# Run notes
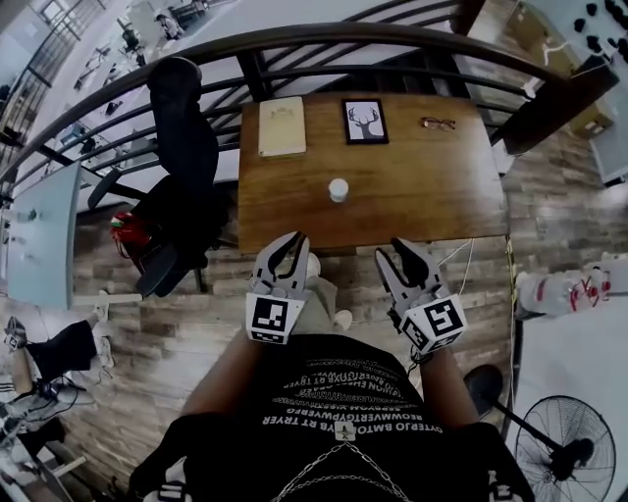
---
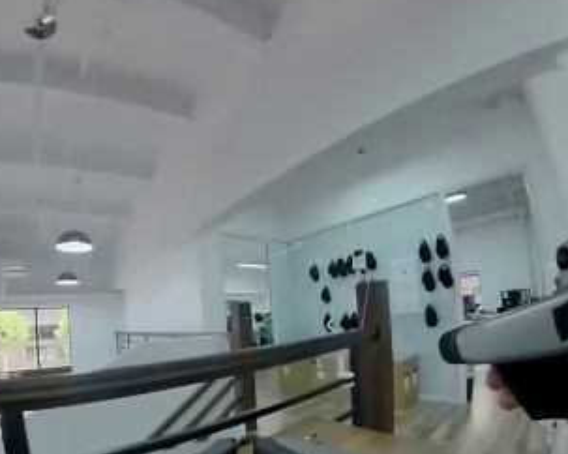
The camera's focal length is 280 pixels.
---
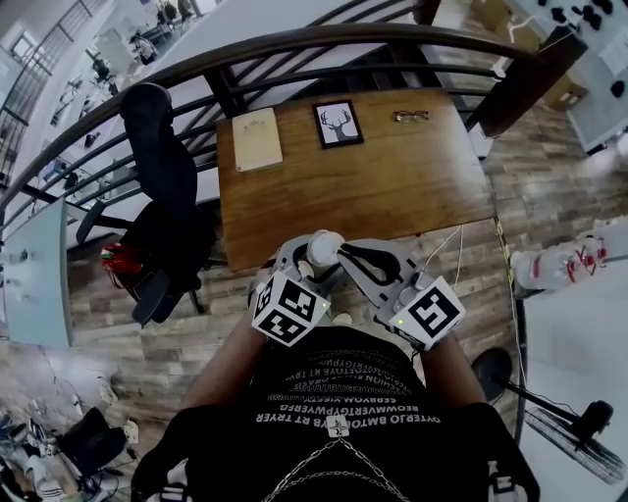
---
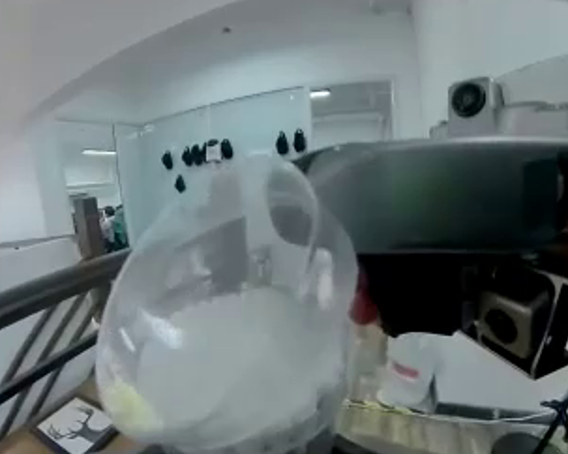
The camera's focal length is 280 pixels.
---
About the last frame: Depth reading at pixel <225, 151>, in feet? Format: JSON {"value_ft": 11.7}
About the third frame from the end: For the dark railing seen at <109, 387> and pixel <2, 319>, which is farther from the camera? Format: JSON {"value": "pixel <2, 319>"}
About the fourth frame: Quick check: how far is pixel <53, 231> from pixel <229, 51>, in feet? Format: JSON {"value_ft": 9.4}
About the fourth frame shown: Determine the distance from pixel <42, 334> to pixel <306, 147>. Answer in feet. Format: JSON {"value_ft": 10.3}
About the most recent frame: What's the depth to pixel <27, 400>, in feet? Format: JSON {"value_ft": 4.1}
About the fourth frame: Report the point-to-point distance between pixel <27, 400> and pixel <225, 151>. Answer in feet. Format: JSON {"value_ft": 10.9}
